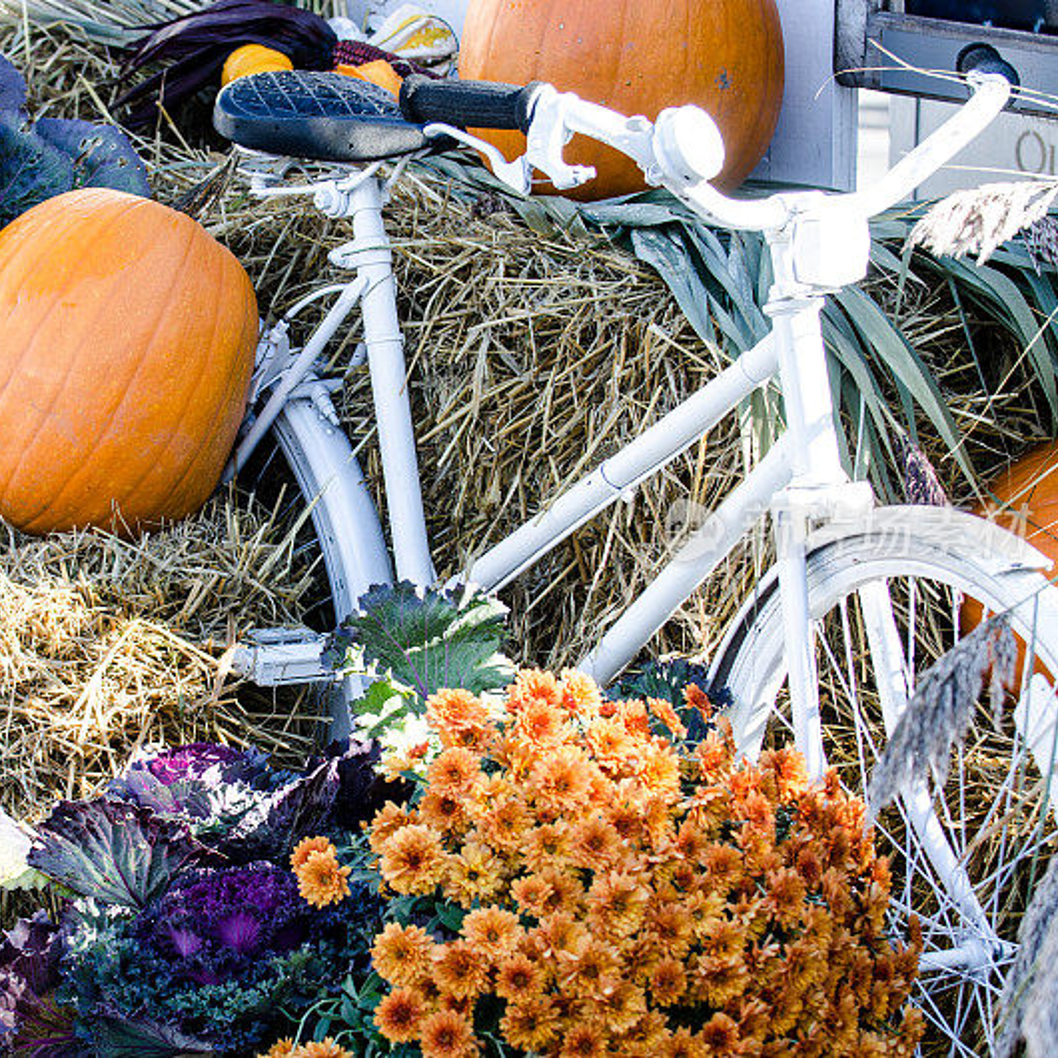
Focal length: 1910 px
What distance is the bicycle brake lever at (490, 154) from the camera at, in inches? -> Somewhere near 64.1 in.
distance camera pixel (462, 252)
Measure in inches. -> Estimated at 80.5 in.
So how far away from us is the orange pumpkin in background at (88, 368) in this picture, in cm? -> Roughly 190.9 cm.
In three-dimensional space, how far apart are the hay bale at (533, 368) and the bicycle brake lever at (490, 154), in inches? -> Somewhere around 13.6 in.
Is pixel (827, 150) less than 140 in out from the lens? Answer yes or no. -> Yes
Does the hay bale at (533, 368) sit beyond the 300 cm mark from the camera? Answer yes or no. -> No
